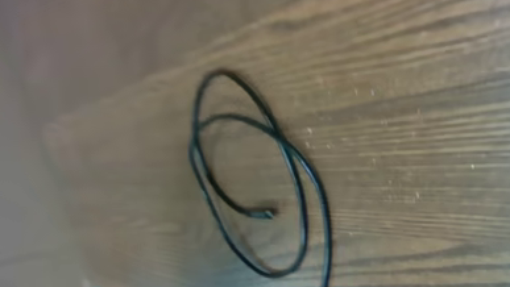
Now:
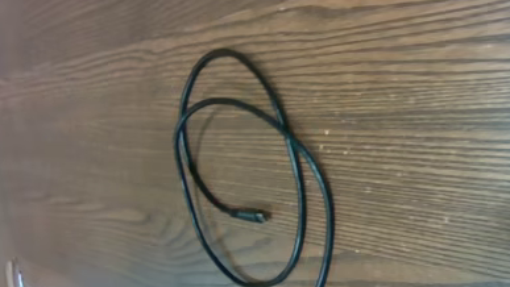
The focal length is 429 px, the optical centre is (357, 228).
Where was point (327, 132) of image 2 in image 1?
[310, 130]
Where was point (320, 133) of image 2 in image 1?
[305, 132]
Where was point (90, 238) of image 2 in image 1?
[143, 251]
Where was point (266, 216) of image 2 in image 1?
[274, 212]
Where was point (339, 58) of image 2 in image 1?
[308, 63]
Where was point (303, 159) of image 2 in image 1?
[295, 158]
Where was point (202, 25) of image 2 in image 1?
[198, 51]
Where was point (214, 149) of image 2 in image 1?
[225, 159]
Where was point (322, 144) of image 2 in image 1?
[308, 141]
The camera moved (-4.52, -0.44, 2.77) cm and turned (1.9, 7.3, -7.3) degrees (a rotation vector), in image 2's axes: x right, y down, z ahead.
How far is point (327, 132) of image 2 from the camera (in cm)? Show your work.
In image 1: (310, 130)
Lens distortion: small
Without the rotation = (310, 130) rotated by (-1.9, -7.3, 7.3) degrees = (267, 134)
Shift in x = 267 - 327 = -60 px
Pixels from centre = 267 - 357 = -90 px
Depth = (focal length × move right - pixels from centre × move ahead) / shift = (429 × (-4.52) - (-90) × 2.77) / (-60) = (-1939.08 - (-249.3)) / (-60) = -1689.78 / (-60) = 28.2 cm
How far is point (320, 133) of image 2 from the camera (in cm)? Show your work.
In image 1: (305, 132)
Lens distortion: small
Without the rotation = (305, 132) rotated by (-1.9, -7.3, 7.3) degrees = (261, 135)
Shift in x = 261 - 320 = -59 px
Pixels from centre = 261 - 357 = -96 px
Depth = (focal length × move right - pixels from centre × move ahead) / shift = (429 × (-4.52) - (-96) × 2.77) / (-59) = (-1939.08 - (-265.92)) / (-59) = -1673.16 / (-59) = 28.4 cm
